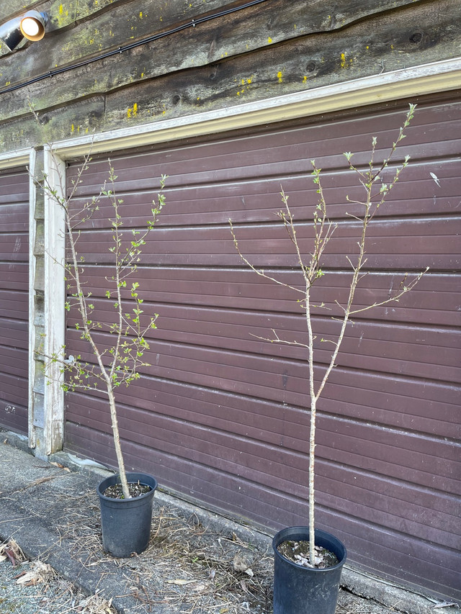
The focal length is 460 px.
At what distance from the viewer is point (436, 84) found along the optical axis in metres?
2.27

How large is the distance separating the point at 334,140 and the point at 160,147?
1.42 metres

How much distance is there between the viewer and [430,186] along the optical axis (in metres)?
2.34

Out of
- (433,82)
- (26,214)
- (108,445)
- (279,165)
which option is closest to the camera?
(433,82)

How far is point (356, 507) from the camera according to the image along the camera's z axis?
2.56 m

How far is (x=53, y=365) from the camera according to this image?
407 cm

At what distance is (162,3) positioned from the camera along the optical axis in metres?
3.29

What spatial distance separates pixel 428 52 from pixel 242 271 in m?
1.55

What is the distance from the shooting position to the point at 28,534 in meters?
2.97

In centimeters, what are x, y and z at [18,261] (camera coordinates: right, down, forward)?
(-213, -46, 466)

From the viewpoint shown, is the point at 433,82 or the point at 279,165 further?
the point at 279,165

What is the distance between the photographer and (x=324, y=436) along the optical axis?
269 centimetres

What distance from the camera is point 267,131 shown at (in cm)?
292

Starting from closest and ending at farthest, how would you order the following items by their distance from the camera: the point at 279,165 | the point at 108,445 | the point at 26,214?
the point at 279,165 → the point at 108,445 → the point at 26,214

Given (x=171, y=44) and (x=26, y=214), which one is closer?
(x=171, y=44)

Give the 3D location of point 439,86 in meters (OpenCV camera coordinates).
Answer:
(1.02, -1.08, 2.27)

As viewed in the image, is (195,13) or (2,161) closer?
(195,13)

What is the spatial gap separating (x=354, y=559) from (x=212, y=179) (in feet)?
8.19

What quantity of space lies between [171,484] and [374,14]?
3244 millimetres

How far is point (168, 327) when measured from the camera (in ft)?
11.3

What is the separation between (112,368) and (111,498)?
738mm

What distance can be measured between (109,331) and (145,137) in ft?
5.13

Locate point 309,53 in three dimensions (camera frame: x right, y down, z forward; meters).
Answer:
(0.45, -1.43, 2.62)
